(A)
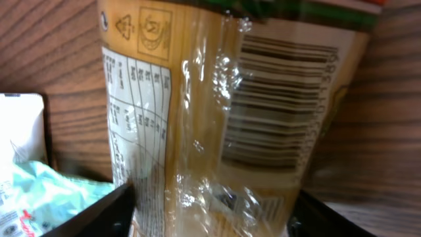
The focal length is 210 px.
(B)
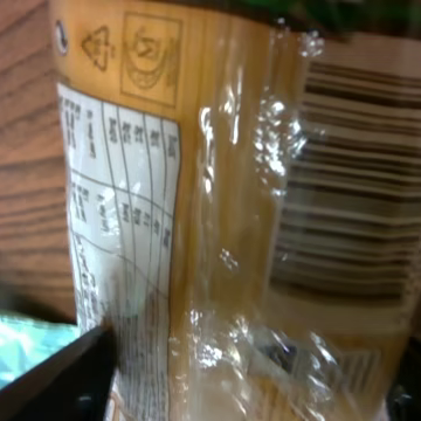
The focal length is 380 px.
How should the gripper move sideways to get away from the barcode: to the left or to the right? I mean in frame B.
left
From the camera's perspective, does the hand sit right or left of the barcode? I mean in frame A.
left
